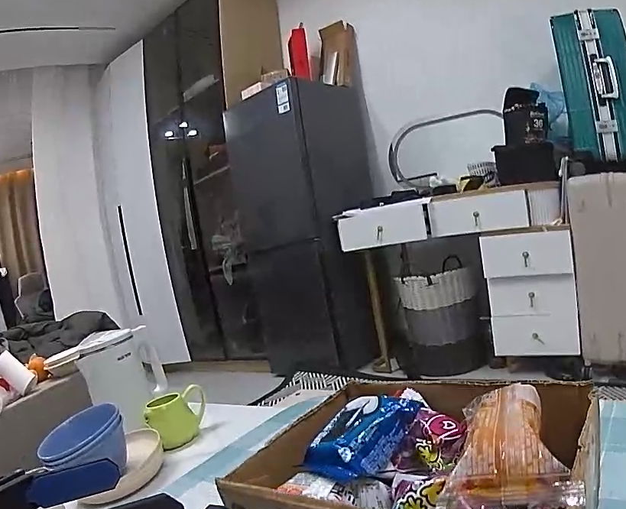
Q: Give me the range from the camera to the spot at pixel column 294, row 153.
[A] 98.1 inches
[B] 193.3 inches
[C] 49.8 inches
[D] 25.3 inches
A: A
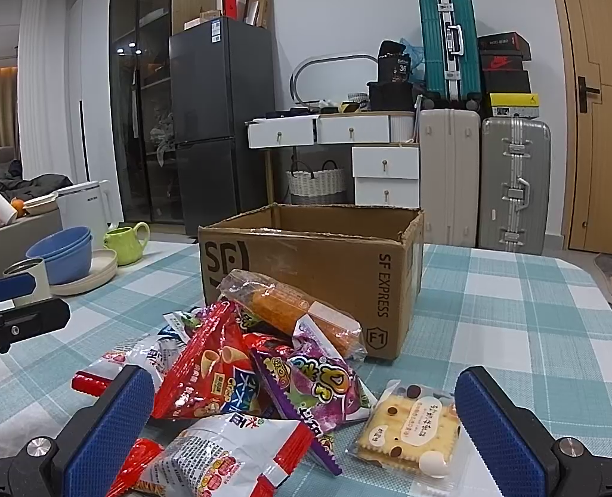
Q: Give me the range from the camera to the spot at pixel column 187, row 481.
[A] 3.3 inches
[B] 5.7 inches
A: B
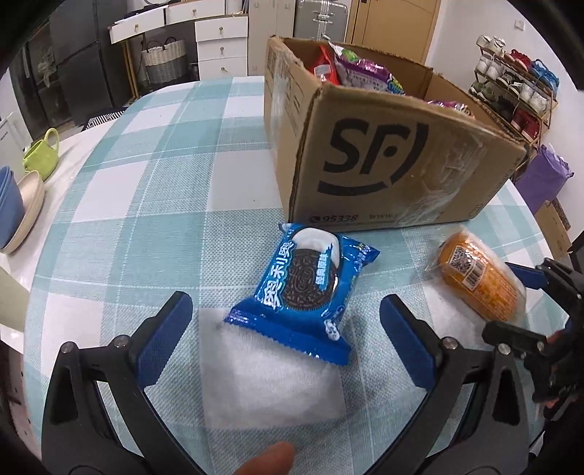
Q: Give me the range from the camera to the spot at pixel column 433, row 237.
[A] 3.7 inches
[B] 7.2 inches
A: B
